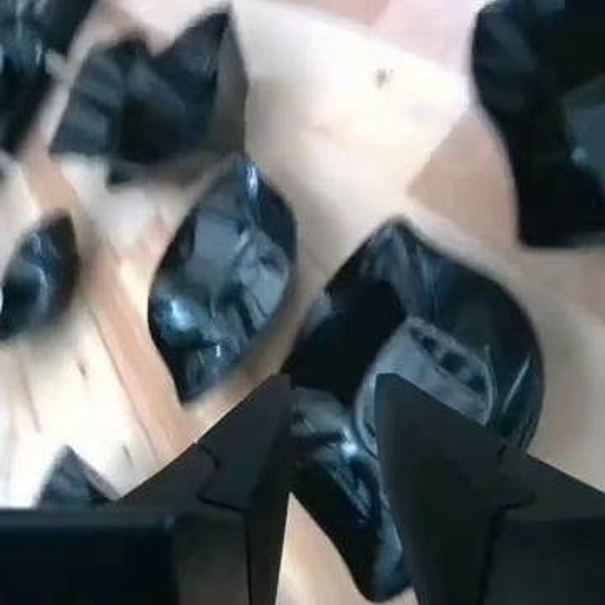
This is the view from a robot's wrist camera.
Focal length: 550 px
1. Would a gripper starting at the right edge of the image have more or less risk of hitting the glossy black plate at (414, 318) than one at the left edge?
more
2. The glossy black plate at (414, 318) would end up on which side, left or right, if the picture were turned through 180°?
left
